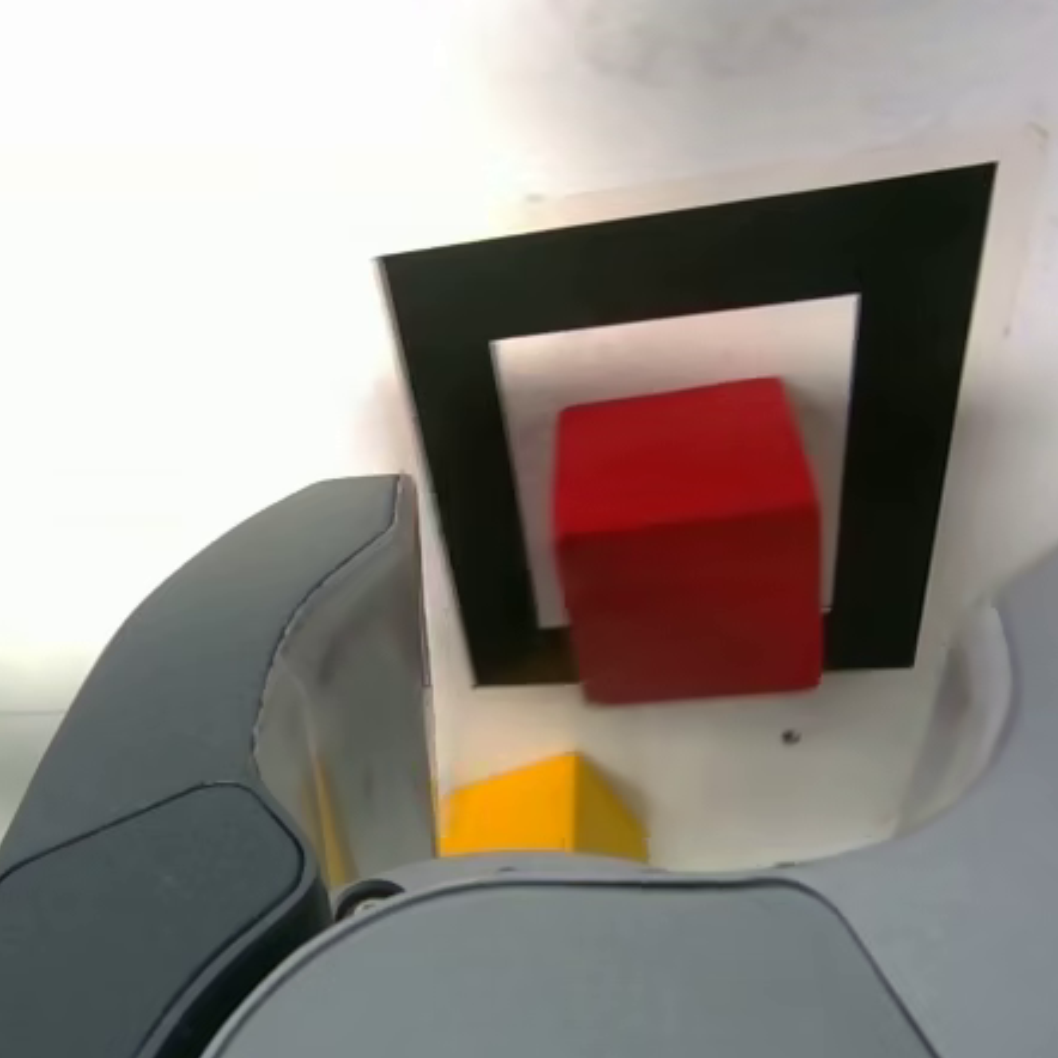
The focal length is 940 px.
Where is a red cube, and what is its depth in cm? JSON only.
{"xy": [685, 491], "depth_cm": 14.7}
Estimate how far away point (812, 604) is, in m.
0.147
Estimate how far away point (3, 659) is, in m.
0.246
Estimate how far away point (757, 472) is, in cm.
14.6
